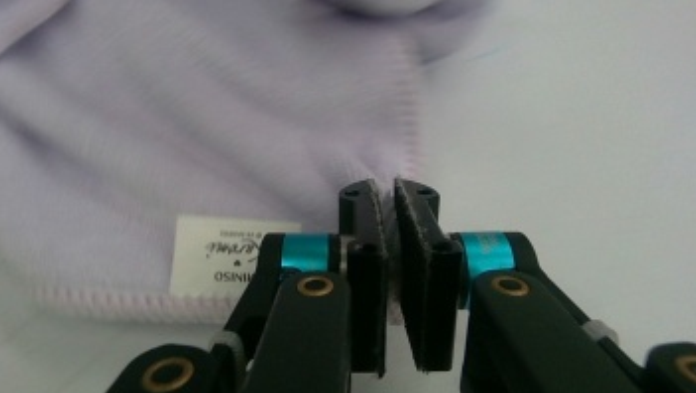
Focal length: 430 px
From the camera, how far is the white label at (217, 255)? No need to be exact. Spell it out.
ninety-seven millimetres
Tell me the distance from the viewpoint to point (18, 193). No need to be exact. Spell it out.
ninety-six millimetres
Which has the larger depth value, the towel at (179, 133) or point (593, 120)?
point (593, 120)
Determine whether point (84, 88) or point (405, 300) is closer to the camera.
point (405, 300)
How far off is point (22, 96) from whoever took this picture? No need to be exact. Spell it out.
one hundred five millimetres
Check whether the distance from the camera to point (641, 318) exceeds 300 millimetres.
nope
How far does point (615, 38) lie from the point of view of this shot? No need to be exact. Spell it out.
one hundred eighty-five millimetres
